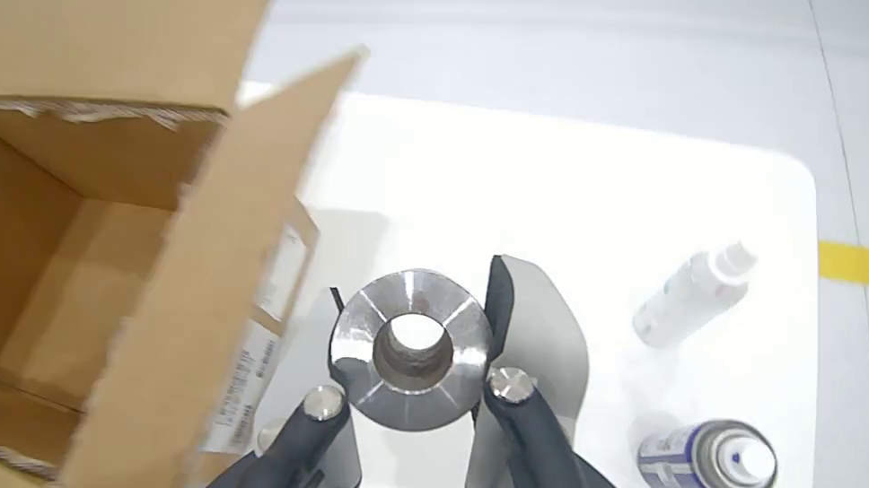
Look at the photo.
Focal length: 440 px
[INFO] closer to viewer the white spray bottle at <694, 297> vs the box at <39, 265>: white spray bottle
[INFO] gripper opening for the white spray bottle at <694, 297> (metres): 0.039
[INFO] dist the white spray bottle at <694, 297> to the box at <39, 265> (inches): 23.6
